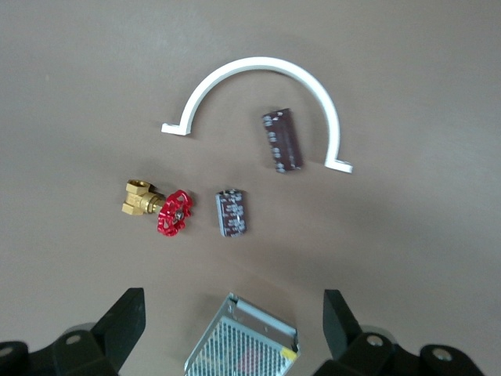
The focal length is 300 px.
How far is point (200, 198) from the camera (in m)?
0.35
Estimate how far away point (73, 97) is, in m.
0.33
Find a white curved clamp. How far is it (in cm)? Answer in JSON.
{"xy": [274, 64], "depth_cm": 29.2}
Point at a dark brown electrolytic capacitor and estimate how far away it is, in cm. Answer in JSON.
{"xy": [279, 125], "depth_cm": 30.0}
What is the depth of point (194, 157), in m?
0.34
